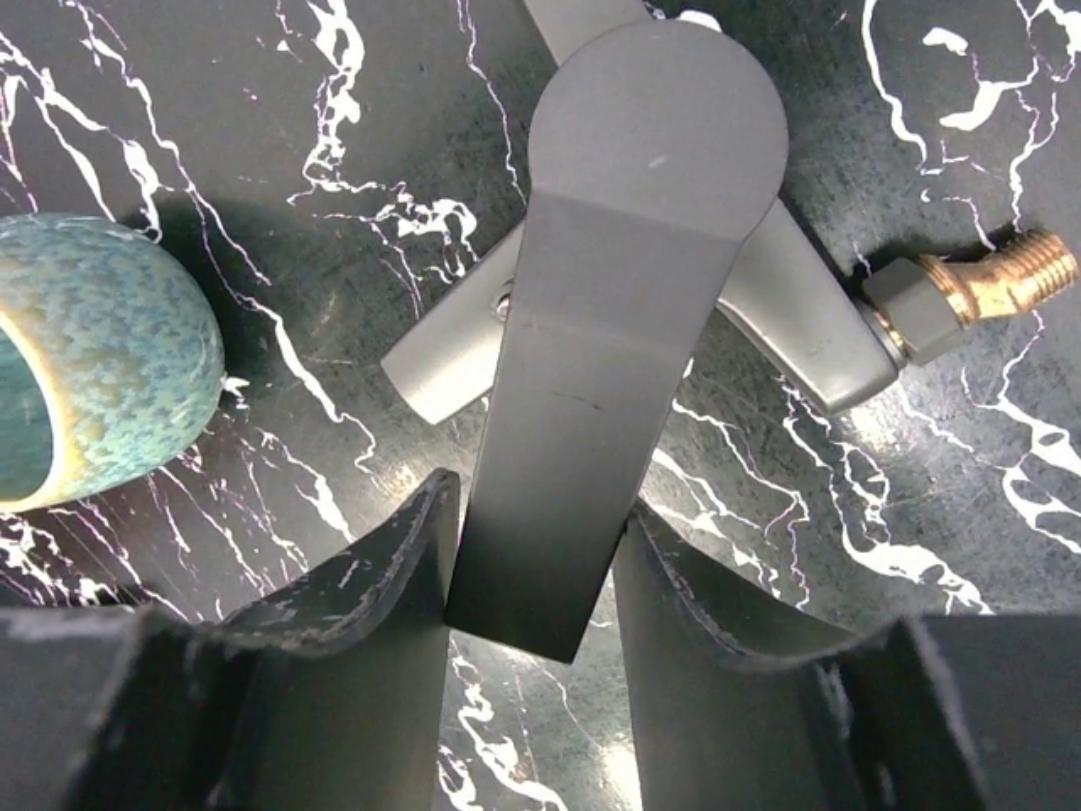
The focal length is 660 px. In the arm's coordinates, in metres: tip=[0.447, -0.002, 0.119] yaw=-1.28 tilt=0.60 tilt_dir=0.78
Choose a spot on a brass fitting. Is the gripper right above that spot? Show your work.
Brass fitting: pixel (1034, 269)
Where the gripper would land: (539, 498)
Error right in the image ~ 0.116 m
Error up in the image ~ 0.043 m
Image right, in the arm's axes = (cos(yaw), sin(yaw)) = (cos(-1.28), sin(-1.28)) = (0.287, -0.958)
Image up, in the arm's axes = (-sin(yaw), cos(yaw)) = (0.958, 0.287)
Move = error right * image right + error up * image up = 0.116 * (0.287, -0.958) + 0.043 * (0.958, 0.287) = (0.074, -0.099) m
Target = tip + move = (0.447, -0.002) + (0.074, -0.099) = (0.521, -0.101) m
Distance to move = sqrt(0.074**2 + (-0.099)**2) = 0.124 m
Lined up (within 0.02 m)? 0.124 >= 0.02, so no
